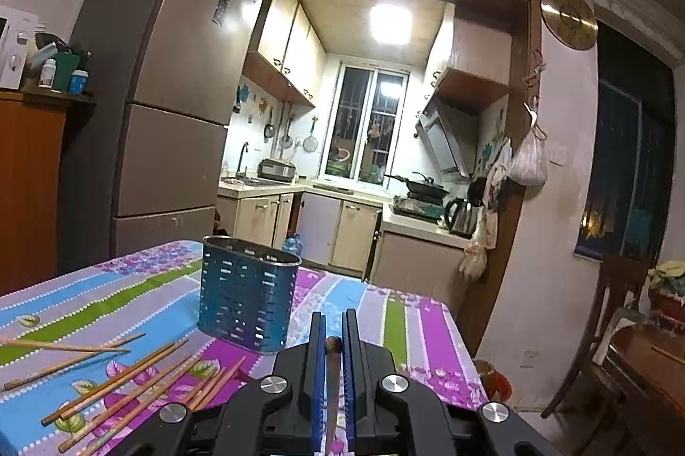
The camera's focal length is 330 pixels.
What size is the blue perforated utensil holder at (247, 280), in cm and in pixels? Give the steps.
Actual size ≈ 15.5 cm
Edge pixels: (234, 343), (253, 243)
Size in the image = √((253 - 234)² + (343 - 243)²) = 102 px
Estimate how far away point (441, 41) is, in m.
1.829
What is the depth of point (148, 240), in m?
0.994
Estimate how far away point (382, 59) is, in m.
3.250
